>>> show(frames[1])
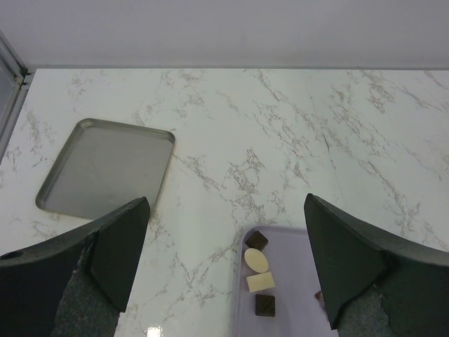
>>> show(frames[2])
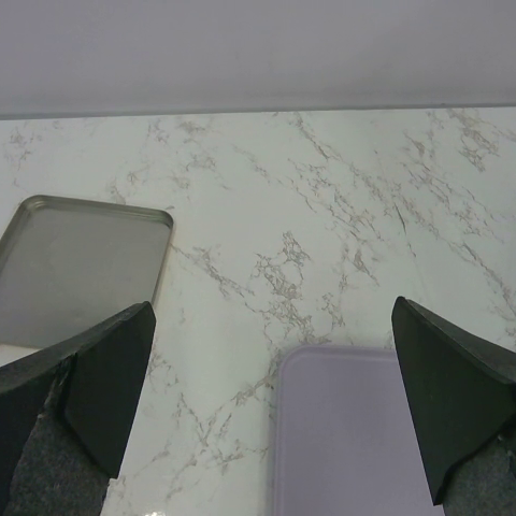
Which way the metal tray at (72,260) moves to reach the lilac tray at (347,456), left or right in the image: right.
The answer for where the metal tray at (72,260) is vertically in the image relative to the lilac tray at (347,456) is up.
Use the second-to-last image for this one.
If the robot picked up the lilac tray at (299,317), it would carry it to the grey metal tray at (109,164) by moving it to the left in the frame.
